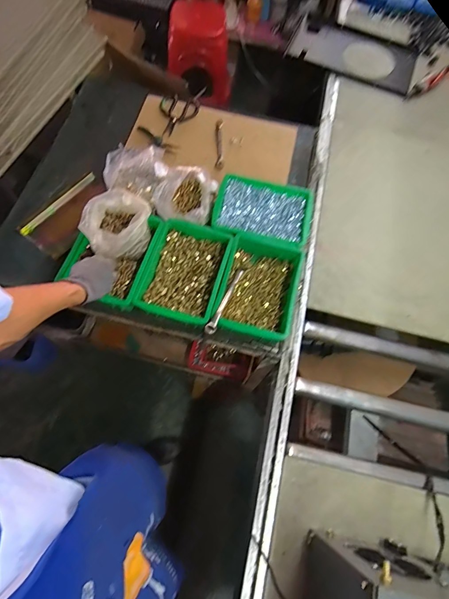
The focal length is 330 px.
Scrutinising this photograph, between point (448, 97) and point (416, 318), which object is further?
point (448, 97)

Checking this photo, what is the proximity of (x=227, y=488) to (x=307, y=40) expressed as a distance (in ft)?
5.818

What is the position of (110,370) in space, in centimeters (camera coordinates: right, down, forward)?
(-51.0, 31.7, 146.0)

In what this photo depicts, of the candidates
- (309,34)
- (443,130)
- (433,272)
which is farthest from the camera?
(309,34)

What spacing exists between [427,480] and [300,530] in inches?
12.06

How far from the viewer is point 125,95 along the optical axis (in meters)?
1.033

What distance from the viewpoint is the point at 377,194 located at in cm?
100.4

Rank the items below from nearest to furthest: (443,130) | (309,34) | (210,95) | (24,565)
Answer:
1. (24,565)
2. (443,130)
3. (309,34)
4. (210,95)

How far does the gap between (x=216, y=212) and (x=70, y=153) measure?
0.493 meters

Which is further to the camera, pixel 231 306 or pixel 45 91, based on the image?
pixel 45 91

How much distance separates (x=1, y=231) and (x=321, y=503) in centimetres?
99.8

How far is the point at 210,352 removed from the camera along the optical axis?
1.111 meters

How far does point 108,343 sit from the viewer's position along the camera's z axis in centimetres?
115.1

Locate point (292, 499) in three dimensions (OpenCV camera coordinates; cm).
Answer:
(14.2, 41.6, 68.2)

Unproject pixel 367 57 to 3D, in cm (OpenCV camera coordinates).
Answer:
(55.9, -94.3, 127.9)

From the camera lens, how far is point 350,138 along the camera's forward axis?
3.542 ft

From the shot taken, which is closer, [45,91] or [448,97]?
[45,91]

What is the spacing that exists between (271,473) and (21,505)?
551 millimetres

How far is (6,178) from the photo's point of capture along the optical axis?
1.516 metres

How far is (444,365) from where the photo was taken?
2.711 feet

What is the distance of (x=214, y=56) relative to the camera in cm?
176.5

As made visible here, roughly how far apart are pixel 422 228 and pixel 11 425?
165.9cm

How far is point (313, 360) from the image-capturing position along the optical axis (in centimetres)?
103.4
